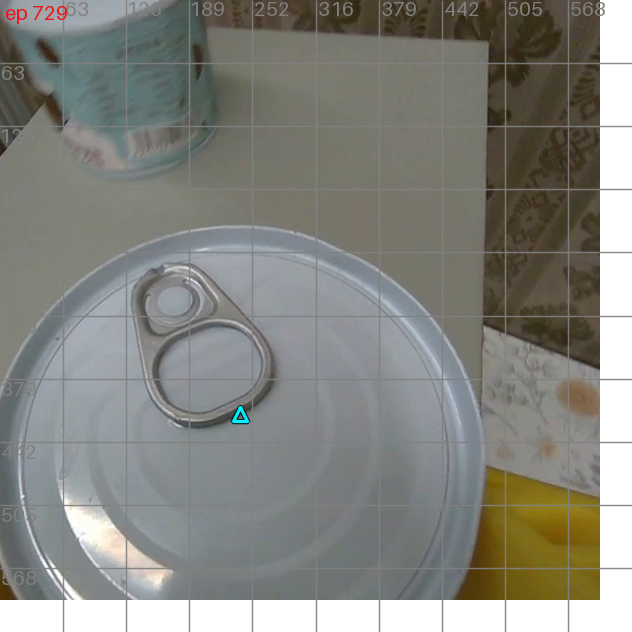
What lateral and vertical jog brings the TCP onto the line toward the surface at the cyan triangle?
0 mm right, then 22 mm up

